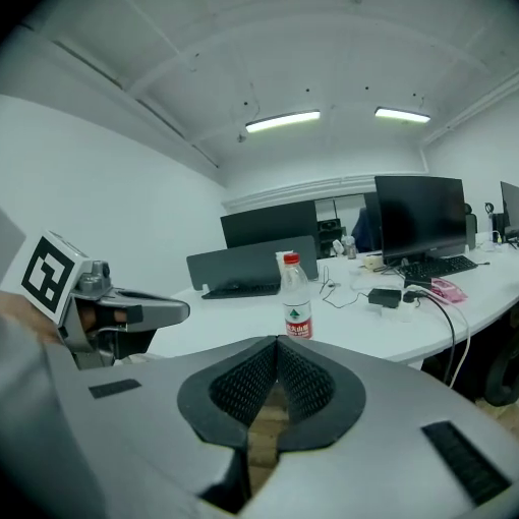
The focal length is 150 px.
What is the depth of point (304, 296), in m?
0.31
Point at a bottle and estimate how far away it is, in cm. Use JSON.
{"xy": [294, 291], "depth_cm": 30.3}
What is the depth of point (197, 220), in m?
2.36
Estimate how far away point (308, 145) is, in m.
2.92
